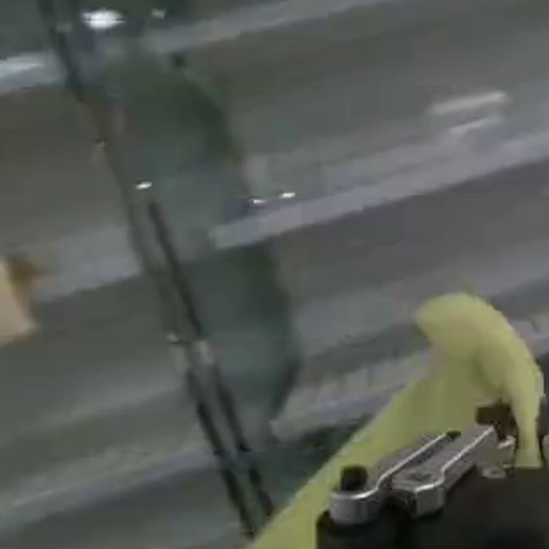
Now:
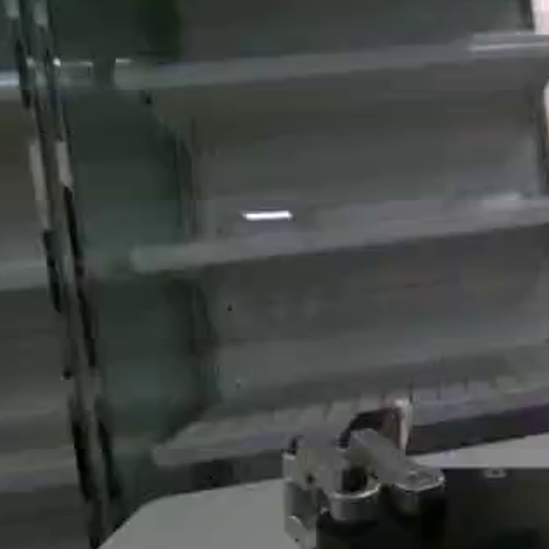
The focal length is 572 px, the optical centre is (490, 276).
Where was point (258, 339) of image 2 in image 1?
[331, 295]
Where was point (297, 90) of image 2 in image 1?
[339, 26]
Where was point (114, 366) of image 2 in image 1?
[222, 349]
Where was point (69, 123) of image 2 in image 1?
[123, 101]
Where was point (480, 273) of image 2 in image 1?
[543, 195]
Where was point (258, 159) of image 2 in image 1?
[295, 108]
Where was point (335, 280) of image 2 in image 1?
[398, 224]
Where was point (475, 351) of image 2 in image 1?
[548, 274]
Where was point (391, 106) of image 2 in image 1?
[427, 28]
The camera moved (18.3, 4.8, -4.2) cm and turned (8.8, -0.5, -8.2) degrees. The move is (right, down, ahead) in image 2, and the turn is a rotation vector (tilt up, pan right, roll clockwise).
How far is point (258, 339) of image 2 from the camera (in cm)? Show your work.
Same point in image 1: (331, 295)
Lens distortion: small
Without the rotation = (331, 295) rotated by (-8.8, 0.5, 8.2) degrees = (327, 361)
Disparity in x = 327 - 258 = 69 px
Pixels from centre = 327 - 490 = -163 px
Depth = (focal length * move right - pixels from centre * move ahead) / disparity = (572 * 18.3 - (-163) * (-4.2)) / 69 = (10467.6 - 684.6) / 69 = 9783 / 69 = 141.8 cm
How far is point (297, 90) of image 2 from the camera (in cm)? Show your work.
Same point in image 1: (339, 26)
Lens distortion: small
Without the rotation = (339, 26) rotated by (-8.8, 0.5, 8.2) degrees = (381, 108)
Disparity in x = 381 - 297 = 84 px
Pixels from centre = 381 - 490 = -109 px
Depth = (focal length * move right - pixels from centre * move ahead) / disparity = (572 * 18.3 - (-109) * (-4.2)) / 84 = (10467.6 - 457.8) / 84 = 10009.8 / 84 = 119.2 cm
